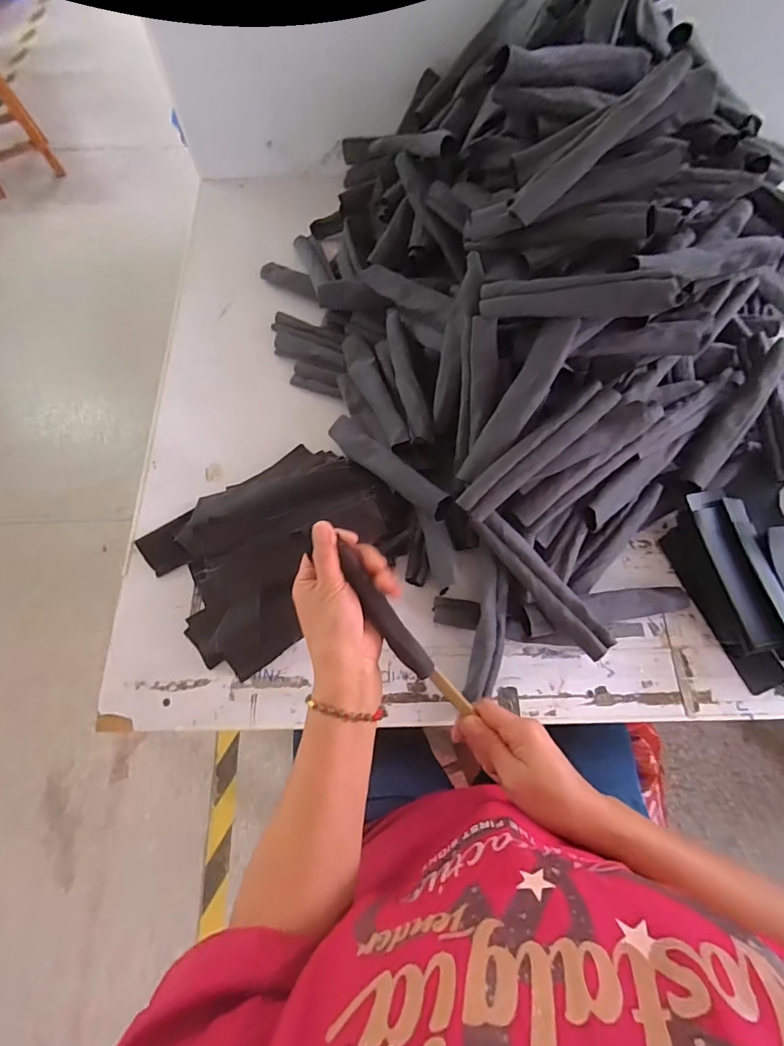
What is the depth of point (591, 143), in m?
0.426
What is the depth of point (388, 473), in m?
0.536
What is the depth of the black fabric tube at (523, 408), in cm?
48.4
